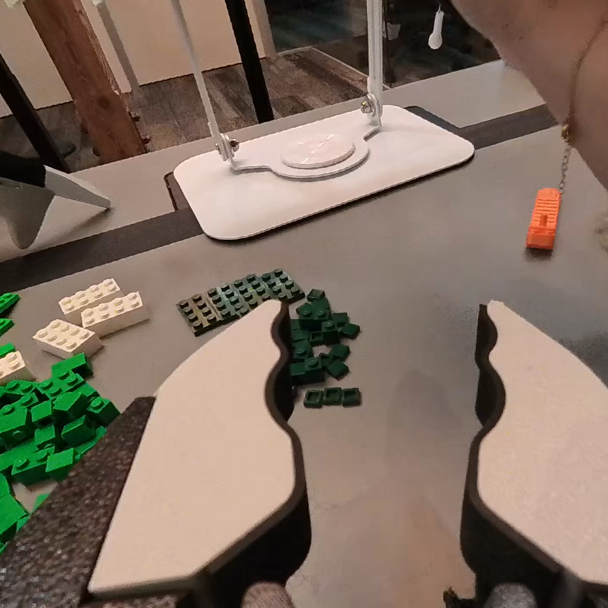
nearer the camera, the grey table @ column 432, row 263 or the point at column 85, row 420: The point at column 85, row 420.
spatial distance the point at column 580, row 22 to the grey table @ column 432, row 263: 5.6 inches.
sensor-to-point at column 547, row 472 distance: 2.7 inches.
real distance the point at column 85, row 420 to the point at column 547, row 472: 8.2 inches.
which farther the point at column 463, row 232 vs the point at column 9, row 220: The point at column 9, row 220.
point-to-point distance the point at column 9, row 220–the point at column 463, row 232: 12.3 inches.
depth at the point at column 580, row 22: 6.4 inches.
